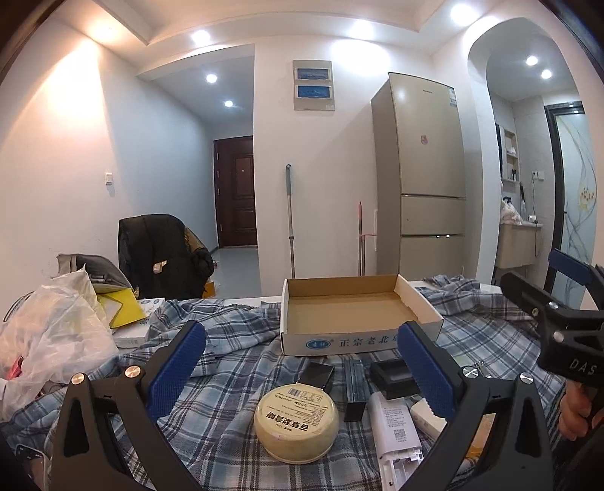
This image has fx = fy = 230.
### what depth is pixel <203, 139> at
The distance between the lens and pixel <203, 139> is 3.46 metres.

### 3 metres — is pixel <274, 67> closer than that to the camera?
Yes.

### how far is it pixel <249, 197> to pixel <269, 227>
The estimated distance from pixel <269, 227> to pixel <249, 197> is 2.68 metres.

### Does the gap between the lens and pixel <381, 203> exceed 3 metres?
No.

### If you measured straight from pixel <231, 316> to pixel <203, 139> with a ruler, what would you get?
The vector from pixel <231, 316> to pixel <203, 139> has a length of 4.09 metres.

